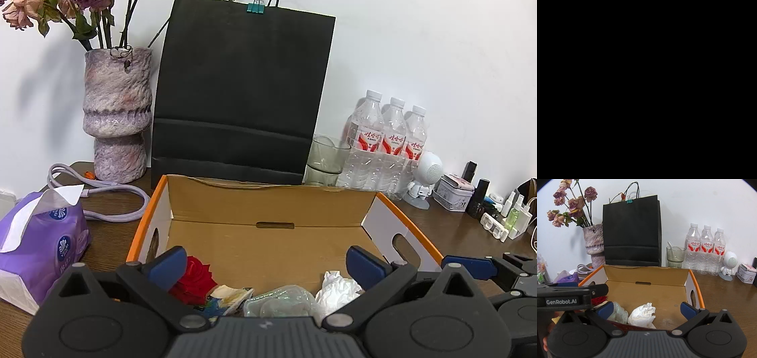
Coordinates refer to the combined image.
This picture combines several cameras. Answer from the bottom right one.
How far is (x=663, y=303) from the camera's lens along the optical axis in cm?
29.1

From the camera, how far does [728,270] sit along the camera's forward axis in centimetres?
37.5

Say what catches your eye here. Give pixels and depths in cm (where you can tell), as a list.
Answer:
- glass (675, 256)
- tissue (642, 313): 21.9 cm
- tin (746, 274)
- box (647, 274): 35.5 cm

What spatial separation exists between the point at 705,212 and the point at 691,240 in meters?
0.161

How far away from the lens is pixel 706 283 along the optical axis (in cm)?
36.9

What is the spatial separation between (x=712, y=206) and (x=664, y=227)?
26.5cm

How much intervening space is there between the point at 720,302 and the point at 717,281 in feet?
0.457

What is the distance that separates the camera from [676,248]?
1.492 ft

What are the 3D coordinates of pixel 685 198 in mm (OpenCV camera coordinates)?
(166, -348, 325)

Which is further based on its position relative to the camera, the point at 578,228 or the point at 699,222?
the point at 578,228

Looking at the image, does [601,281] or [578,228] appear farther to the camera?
[578,228]

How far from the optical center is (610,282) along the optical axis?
391 millimetres

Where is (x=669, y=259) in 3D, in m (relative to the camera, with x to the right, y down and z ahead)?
(0.093, -0.080, 0.435)

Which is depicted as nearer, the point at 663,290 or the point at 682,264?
the point at 663,290

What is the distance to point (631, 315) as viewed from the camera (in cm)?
22.5

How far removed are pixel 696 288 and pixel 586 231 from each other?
0.507 metres

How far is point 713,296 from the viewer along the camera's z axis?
0.974 feet

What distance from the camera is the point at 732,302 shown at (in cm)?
25.9
